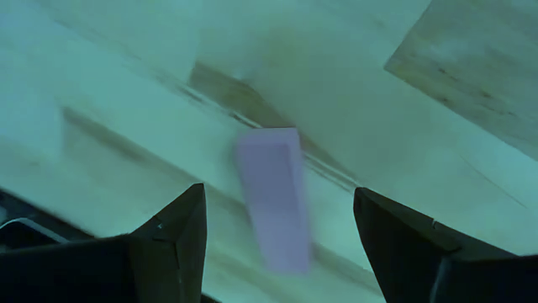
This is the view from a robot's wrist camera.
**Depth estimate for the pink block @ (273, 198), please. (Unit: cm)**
11.7

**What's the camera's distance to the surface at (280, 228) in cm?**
12.4

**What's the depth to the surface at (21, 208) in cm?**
18.0

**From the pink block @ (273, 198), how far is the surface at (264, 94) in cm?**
4.4

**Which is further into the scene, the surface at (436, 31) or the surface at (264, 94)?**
surface at (264, 94)

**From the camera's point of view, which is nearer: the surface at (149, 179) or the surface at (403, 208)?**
surface at (403, 208)

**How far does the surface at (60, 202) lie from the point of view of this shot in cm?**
17.7

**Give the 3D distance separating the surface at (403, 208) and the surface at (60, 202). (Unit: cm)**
20.4

